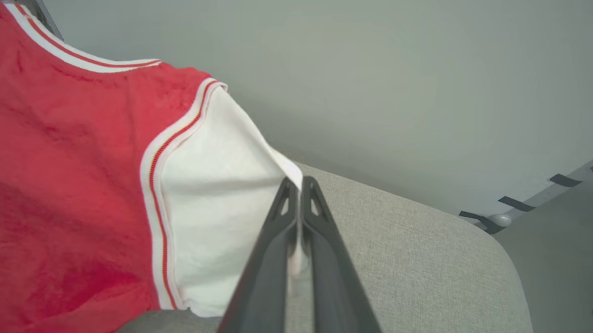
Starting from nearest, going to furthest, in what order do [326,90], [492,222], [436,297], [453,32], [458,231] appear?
[436,297] < [453,32] < [458,231] < [326,90] < [492,222]

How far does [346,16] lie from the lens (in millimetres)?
349

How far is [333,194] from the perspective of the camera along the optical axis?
34.8 cm

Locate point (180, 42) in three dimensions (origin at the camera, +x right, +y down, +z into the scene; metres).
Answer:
(-0.238, -0.254, 0.492)

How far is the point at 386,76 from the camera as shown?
39.4 cm

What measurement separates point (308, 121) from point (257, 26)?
20.2 cm

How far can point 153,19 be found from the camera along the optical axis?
0.472 m

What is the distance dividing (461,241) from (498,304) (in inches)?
3.17

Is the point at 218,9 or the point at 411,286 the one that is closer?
the point at 411,286

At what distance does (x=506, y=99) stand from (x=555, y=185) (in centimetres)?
20.7

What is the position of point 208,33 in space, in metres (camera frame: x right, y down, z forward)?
(-0.164, -0.249, 0.452)

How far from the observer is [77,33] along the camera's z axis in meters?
0.588

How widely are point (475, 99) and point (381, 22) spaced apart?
0.600 feet

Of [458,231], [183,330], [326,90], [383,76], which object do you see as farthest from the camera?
[326,90]

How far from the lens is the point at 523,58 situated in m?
0.309

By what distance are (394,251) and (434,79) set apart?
10.11 inches

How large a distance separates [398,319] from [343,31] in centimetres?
37.7

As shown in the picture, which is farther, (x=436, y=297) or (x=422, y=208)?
(x=422, y=208)

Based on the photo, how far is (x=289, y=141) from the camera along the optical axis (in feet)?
1.913

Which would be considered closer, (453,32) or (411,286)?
(411,286)

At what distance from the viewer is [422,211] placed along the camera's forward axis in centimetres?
36.8

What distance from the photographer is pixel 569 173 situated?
0.397 metres

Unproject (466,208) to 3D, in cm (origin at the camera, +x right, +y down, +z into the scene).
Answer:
(36.7, 9.0, 54.2)
